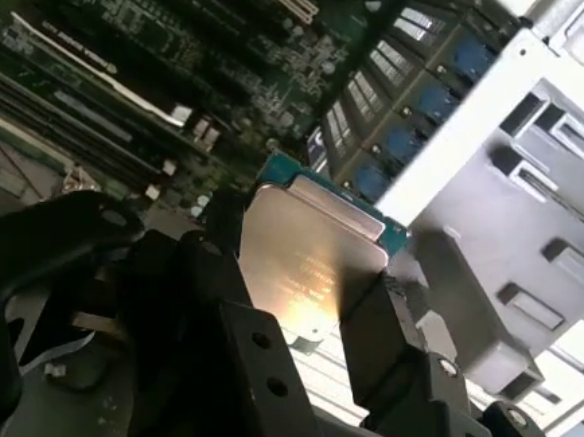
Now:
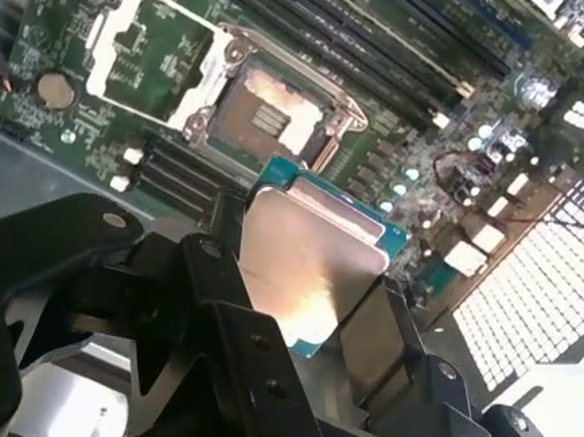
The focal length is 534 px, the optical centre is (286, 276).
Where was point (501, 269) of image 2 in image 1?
hidden
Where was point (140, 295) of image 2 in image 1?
on the gripper
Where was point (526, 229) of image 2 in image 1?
hidden
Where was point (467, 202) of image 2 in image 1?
hidden
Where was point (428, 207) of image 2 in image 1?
hidden
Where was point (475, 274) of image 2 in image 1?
hidden
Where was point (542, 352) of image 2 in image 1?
hidden
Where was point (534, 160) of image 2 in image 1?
hidden
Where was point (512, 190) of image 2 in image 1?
hidden
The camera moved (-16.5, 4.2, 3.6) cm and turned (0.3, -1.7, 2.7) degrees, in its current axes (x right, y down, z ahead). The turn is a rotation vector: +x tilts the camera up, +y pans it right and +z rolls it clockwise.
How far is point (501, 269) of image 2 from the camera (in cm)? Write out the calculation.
Match in image 1: hidden, so can't triangulate
Depth by eye ≈ 32.8 cm
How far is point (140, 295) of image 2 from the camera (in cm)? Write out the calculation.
Match in image 1: it moves with the camera, so can't triangulate
Depth by eye ≈ 10.4 cm
